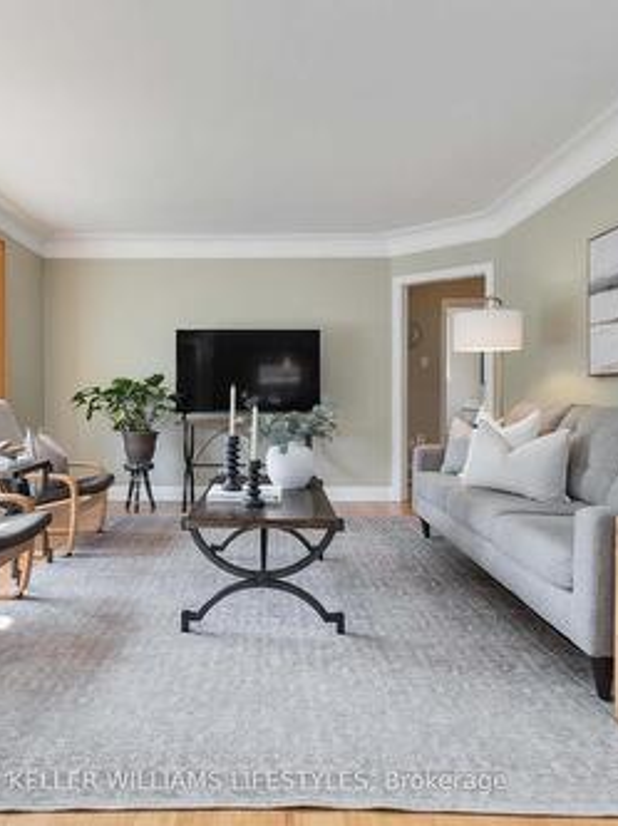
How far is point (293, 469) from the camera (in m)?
3.227
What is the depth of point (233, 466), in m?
3.119
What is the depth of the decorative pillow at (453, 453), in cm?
401.2
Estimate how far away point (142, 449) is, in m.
5.398
